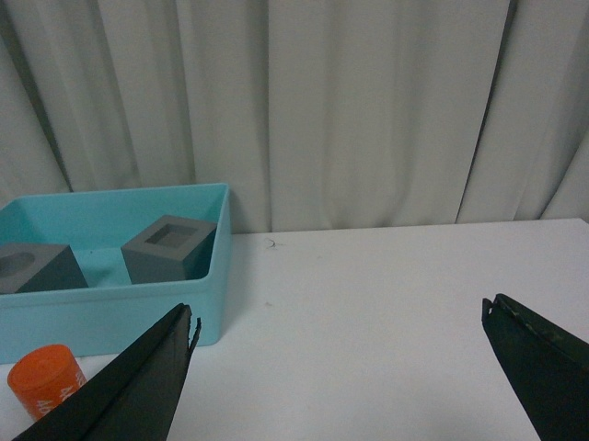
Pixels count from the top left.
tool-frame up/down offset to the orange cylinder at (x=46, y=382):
down by 18 centimeters
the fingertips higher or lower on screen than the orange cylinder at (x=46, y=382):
higher
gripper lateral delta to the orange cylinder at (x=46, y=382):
left by 21 centimeters
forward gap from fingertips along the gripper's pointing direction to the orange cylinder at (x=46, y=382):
11 centimeters
